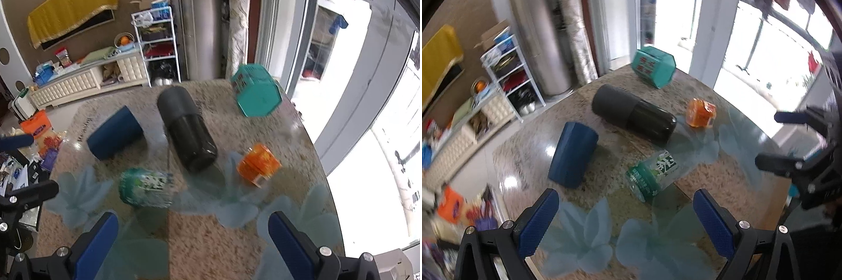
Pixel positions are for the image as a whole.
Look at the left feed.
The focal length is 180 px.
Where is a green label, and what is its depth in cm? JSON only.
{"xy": [146, 187], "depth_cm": 25.5}
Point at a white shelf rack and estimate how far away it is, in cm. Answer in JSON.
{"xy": [157, 47], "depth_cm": 147.8}
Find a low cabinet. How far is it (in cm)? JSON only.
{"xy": [87, 83], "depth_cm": 161.9}
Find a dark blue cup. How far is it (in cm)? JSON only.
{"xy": [116, 137], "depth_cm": 33.4}
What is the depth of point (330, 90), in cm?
142.9
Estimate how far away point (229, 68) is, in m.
1.435
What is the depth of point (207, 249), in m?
0.257
